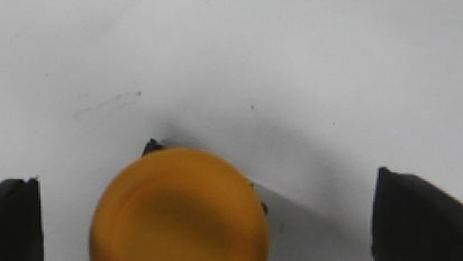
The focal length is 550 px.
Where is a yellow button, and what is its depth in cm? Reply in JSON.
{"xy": [179, 227], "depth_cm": 11.7}
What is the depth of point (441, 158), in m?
0.194
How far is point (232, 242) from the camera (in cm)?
11.7
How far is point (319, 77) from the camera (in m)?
0.196
